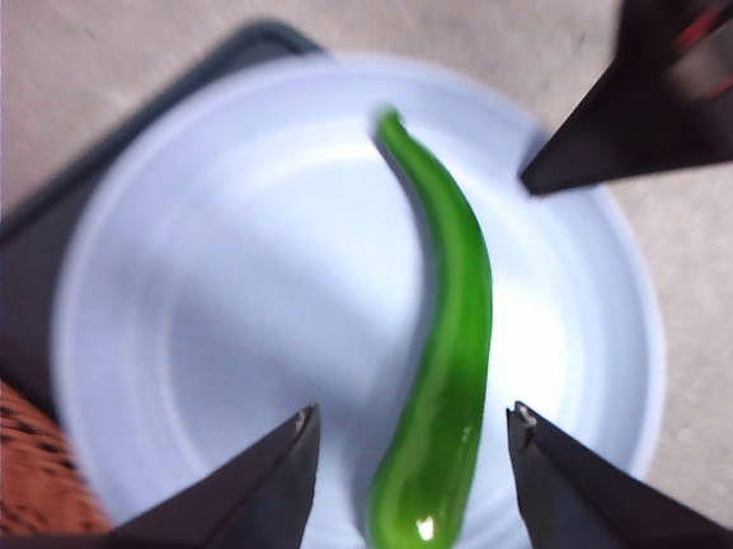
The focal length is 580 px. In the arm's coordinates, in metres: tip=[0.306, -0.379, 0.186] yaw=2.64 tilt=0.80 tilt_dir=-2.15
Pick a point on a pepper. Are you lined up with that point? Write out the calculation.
Pepper: pixel (445, 369)
Going straight down, the gripper lands at: (398, 477)
Gap right in the picture ~ 0.017 m
Gap up in the picture ~ 0.039 m
Picture right, in the arm's axes = (cos(yaw), sin(yaw)) = (cos(2.64), sin(2.64)) = (-0.877, 0.481)
Picture up, in the arm's axes = (-sin(yaw), cos(yaw)) = (-0.481, -0.877)
Move = gap right * picture right + gap up * picture up = 0.017 * (-0.877, 0.481) + 0.039 * (-0.481, -0.877) = (-0.034, -0.026) m
Goal = tip + move = (0.306, -0.379) + (-0.034, -0.026) = (0.272, -0.405) m
Distance to move = sqrt((-0.034)**2 + (-0.026)**2) = 0.043 m
Lined up (within 0.02 m)? 0.043 >= 0.02, so no
